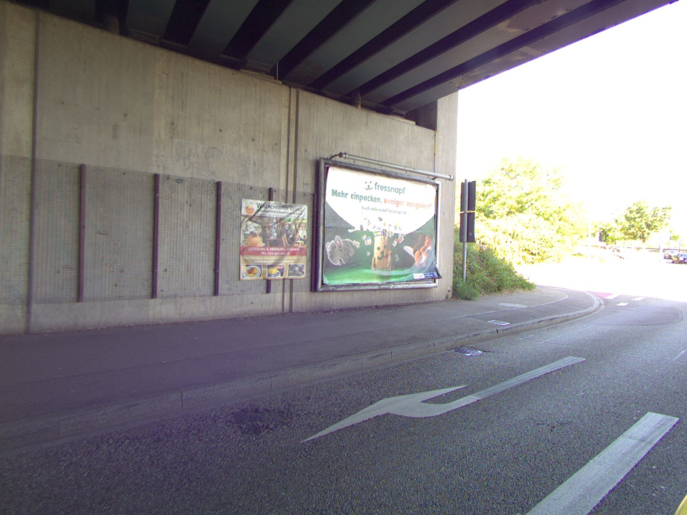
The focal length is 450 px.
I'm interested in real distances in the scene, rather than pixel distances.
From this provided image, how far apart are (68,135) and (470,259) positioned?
13160 millimetres

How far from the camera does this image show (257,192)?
8.64 m

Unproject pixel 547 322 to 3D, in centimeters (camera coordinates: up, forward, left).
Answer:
(-138, 970, -451)

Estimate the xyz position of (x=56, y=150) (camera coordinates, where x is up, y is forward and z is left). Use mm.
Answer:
(1514, 6664, 4174)

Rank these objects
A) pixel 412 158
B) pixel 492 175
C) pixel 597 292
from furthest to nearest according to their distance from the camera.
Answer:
1. pixel 492 175
2. pixel 597 292
3. pixel 412 158

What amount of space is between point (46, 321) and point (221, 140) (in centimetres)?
392

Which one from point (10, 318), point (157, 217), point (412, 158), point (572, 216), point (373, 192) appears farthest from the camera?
point (572, 216)

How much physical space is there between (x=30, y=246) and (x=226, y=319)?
3112 mm

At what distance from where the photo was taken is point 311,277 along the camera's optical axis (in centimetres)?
945

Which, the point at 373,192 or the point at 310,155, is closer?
the point at 310,155

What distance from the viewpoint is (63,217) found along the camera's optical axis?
22.2 ft

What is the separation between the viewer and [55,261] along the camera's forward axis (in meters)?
6.72

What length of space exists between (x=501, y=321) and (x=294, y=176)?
5.09 metres

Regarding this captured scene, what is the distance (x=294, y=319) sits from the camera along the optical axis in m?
8.36

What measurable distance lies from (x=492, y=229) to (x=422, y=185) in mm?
39711

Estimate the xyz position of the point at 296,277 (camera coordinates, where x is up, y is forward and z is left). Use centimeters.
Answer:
(-40, 924, 96)

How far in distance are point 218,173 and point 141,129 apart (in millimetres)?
1406

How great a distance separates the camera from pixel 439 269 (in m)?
11.5

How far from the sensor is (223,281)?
8281 millimetres

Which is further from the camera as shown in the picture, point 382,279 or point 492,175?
point 492,175

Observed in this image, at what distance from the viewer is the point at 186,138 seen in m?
7.82

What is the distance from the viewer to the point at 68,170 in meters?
6.76

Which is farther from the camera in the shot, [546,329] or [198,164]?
[546,329]
